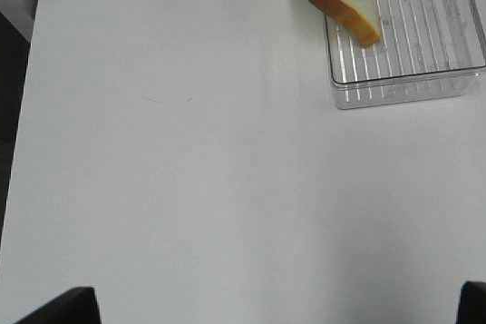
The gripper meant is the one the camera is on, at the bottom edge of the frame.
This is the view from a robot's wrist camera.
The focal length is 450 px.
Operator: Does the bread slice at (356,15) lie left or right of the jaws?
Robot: right
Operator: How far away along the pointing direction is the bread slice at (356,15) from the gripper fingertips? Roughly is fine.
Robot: approximately 33 cm
